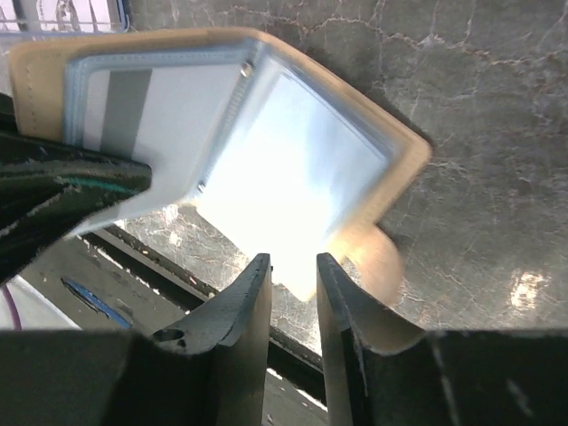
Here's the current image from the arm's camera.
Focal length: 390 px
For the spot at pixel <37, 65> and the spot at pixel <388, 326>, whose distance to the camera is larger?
It would be the spot at pixel <37, 65>.
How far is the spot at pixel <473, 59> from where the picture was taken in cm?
Approximately 12.3 centimetres.
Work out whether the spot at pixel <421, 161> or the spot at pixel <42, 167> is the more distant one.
The spot at pixel <421, 161>, it's more distant.
